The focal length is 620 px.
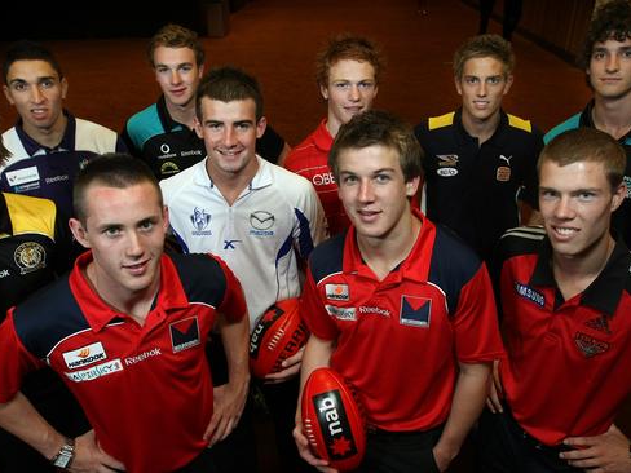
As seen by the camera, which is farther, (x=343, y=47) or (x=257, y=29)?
(x=257, y=29)

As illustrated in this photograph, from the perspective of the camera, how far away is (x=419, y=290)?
2.27 metres

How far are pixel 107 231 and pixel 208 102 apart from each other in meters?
1.03

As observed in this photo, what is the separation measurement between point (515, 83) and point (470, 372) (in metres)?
8.77

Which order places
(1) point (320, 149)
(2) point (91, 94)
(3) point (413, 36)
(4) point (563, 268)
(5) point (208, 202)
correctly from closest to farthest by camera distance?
(4) point (563, 268)
(5) point (208, 202)
(1) point (320, 149)
(2) point (91, 94)
(3) point (413, 36)

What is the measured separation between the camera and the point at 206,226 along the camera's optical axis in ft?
9.81

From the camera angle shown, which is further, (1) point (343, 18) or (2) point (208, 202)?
(1) point (343, 18)

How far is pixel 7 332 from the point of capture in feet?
7.03

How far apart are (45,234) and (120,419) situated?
0.94 meters

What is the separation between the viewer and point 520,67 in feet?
36.8

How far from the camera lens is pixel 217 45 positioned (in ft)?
44.8

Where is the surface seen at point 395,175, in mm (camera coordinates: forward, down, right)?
(2288, -227, 293)

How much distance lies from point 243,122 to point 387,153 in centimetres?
91

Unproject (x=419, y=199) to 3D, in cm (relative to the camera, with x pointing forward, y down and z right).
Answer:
(352, -21, 59)

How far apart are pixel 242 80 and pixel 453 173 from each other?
1.27m

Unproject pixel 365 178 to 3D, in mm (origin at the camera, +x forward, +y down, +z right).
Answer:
(2286, -212, 183)

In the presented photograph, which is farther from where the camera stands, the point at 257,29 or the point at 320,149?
the point at 257,29

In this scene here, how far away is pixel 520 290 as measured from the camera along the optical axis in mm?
2439

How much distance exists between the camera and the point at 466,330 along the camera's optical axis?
7.51 ft

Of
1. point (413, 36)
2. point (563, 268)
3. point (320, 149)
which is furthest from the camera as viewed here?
point (413, 36)

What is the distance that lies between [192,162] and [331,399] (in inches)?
83.4

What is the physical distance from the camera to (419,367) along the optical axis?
2372 mm

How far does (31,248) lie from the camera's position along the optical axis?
2660 mm
